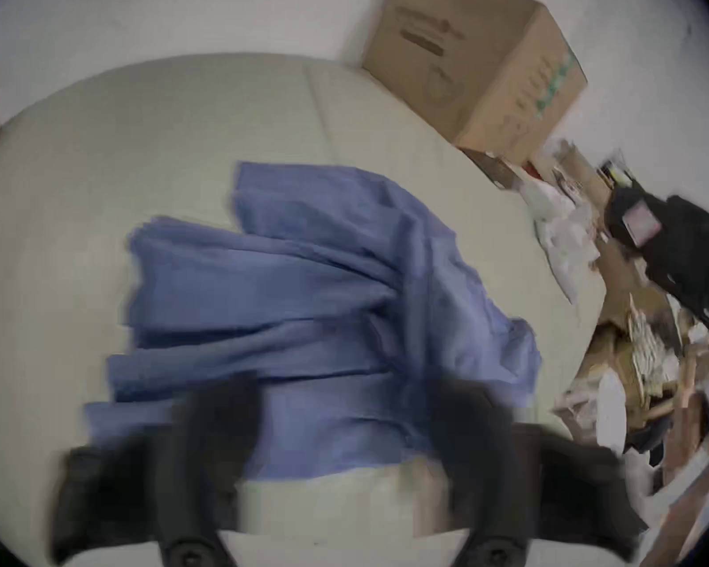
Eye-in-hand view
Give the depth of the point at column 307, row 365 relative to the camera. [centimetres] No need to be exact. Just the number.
19
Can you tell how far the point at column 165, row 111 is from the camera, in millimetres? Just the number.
287
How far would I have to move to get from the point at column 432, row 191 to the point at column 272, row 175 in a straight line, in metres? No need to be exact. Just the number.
0.27
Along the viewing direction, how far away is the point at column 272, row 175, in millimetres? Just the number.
288
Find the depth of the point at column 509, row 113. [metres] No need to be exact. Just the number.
0.53
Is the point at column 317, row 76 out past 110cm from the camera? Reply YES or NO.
NO
